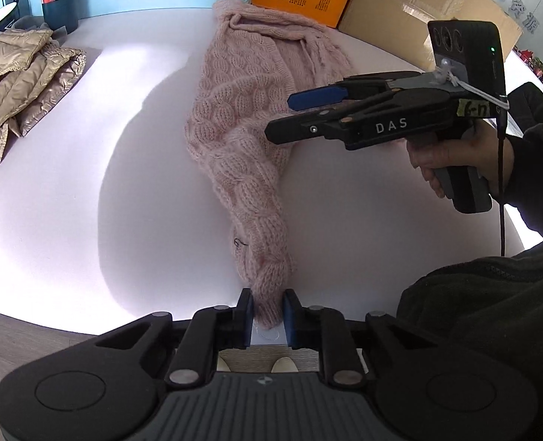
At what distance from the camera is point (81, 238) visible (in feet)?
0.529

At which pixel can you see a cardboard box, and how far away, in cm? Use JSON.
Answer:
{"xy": [395, 22], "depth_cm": 44.5}

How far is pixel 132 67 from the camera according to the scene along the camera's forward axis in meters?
0.273

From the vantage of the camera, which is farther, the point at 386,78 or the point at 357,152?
the point at 357,152

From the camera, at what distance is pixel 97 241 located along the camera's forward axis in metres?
0.164

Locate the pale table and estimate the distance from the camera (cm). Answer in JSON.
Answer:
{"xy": [59, 217], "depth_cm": 16.3}

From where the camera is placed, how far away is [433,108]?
14.9 cm

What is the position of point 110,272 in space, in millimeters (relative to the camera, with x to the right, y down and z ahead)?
(-103, 33, 157)

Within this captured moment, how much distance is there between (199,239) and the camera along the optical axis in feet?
0.604

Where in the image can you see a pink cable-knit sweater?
(242,108)

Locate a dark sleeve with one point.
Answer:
[540, 178]

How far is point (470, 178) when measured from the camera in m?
0.195

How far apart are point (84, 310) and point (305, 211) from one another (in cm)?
17.4

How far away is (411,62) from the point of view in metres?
0.521

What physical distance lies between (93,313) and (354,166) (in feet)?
0.802

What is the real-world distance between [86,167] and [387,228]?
0.259 metres

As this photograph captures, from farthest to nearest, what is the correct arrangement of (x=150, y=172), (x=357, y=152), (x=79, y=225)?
1. (x=357, y=152)
2. (x=150, y=172)
3. (x=79, y=225)

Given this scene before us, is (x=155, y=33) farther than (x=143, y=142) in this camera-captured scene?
Yes

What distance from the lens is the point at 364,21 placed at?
46.1 cm

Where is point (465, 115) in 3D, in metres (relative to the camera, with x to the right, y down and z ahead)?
(0.140, -0.077, 0.156)

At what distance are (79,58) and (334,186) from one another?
1.096 ft
